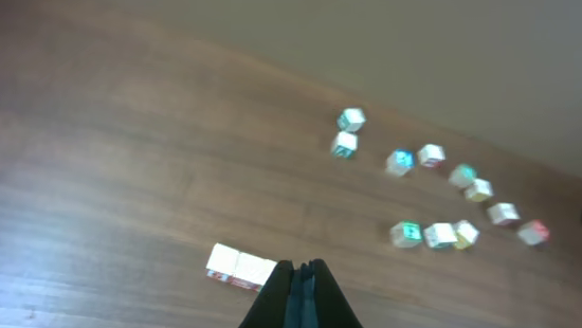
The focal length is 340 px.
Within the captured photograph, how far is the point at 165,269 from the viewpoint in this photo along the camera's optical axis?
0.399m

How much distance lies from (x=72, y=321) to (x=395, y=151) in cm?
49.5

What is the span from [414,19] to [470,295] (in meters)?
0.440

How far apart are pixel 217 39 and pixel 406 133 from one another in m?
0.401

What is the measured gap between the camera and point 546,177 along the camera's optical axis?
744 millimetres

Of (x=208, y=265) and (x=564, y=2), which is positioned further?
(x=564, y=2)

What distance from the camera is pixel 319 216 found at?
19.74 inches

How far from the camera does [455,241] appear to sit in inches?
20.40

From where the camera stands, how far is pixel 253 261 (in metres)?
0.404

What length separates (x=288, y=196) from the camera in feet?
1.652

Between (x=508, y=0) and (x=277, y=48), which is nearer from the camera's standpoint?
(x=508, y=0)

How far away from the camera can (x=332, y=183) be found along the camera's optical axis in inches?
21.37

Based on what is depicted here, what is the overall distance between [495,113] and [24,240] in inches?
30.53

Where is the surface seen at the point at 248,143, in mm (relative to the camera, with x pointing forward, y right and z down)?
(533, -65, -32)

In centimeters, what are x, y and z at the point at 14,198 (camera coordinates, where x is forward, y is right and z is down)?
(39.0, -30.7, 3.8)

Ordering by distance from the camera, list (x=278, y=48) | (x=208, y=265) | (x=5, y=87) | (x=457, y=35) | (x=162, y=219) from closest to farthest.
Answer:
(x=208, y=265), (x=162, y=219), (x=5, y=87), (x=457, y=35), (x=278, y=48)

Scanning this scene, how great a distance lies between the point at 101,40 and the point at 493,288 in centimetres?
73.7

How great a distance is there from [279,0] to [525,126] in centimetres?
55.4

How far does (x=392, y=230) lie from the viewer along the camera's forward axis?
0.528m

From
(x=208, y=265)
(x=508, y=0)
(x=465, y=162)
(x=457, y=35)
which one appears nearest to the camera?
(x=208, y=265)

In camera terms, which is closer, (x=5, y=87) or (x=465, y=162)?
(x=5, y=87)

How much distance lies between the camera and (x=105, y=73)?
1.709ft

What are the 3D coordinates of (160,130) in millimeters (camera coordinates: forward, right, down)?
(497, -186, -48)
